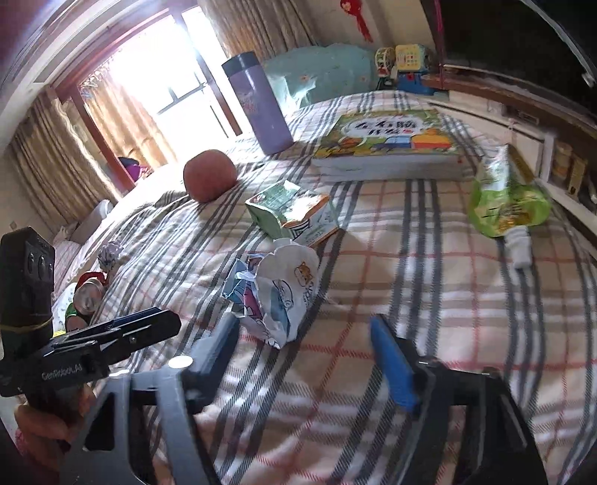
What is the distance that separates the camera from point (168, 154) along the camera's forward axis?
9.540 feet

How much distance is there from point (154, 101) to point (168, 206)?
11.826ft

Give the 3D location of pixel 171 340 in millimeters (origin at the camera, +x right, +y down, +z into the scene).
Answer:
(-122, 78, 177)

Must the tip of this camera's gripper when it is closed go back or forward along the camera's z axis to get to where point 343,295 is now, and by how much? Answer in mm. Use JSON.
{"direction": "forward", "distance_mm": 21}

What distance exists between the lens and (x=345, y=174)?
0.237m

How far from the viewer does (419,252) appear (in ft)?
0.493

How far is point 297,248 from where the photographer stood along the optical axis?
0.423 ft

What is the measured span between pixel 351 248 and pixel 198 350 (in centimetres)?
13.1

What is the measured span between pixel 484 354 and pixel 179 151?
157.61 inches

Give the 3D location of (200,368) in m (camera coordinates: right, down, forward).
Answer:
(-0.037, 0.040, 0.069)

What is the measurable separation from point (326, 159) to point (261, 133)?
7.44 inches

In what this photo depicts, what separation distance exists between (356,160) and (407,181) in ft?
0.190

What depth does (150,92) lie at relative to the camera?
2.219 metres

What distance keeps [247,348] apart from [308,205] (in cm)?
11.7

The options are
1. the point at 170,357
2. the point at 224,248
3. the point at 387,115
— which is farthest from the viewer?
the point at 387,115

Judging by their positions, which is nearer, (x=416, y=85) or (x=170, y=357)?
(x=170, y=357)

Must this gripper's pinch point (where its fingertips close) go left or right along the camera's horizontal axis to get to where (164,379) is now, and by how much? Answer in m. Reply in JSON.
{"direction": "left", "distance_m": 0.049}

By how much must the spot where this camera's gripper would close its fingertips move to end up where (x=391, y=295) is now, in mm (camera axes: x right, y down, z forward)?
(55, -11, 7)

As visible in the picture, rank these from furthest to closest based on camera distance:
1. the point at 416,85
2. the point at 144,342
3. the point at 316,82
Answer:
the point at 316,82 > the point at 416,85 > the point at 144,342

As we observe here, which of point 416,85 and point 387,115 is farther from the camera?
point 416,85

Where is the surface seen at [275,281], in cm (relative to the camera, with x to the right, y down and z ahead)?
(-1.5, 1.4, 12.4)

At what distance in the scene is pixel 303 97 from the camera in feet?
4.138

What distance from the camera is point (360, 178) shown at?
231mm

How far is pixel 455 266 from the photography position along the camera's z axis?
130 millimetres

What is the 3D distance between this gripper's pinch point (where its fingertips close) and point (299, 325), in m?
0.018

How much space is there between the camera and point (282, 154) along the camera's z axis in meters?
0.366
